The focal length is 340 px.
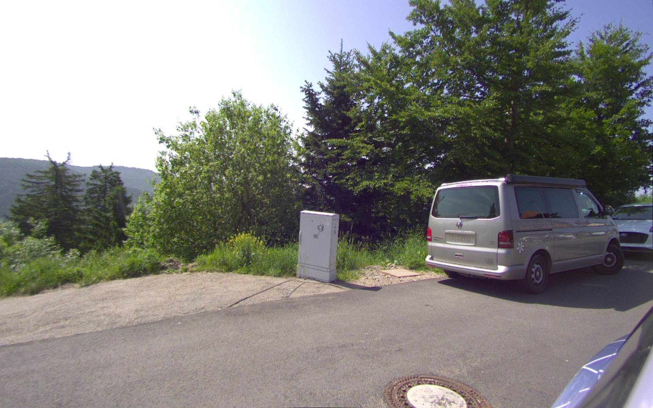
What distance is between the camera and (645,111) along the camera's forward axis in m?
16.8

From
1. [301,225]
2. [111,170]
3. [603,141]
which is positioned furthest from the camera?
[111,170]

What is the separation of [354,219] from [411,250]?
454 centimetres

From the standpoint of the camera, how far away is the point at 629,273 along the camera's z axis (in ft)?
23.8

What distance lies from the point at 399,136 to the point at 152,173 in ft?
31.8

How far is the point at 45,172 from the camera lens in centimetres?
4761

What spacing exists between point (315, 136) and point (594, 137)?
11766 mm

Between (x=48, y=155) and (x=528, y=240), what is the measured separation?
198 ft

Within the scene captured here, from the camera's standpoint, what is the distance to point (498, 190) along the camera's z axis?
18.4 ft

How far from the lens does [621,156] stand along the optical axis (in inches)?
549

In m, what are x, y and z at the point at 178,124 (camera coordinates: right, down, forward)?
(-5.25, -2.66, 12.36)

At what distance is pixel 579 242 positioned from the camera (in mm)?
6391

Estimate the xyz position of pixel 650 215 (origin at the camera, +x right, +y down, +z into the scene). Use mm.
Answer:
(9459, 437, 9735)

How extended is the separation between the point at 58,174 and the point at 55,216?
8.54m

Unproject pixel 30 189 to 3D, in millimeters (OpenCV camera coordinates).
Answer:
(-41463, -1396, 48008)

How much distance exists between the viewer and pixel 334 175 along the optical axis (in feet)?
44.7

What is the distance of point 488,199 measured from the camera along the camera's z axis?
588cm

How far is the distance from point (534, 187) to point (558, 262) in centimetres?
138

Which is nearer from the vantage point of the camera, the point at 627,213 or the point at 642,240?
the point at 642,240

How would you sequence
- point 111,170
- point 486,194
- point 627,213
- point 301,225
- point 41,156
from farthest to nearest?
point 111,170 > point 41,156 > point 627,213 > point 301,225 > point 486,194

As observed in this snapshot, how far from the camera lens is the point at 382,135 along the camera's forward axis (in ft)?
51.9

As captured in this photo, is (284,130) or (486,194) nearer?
(486,194)
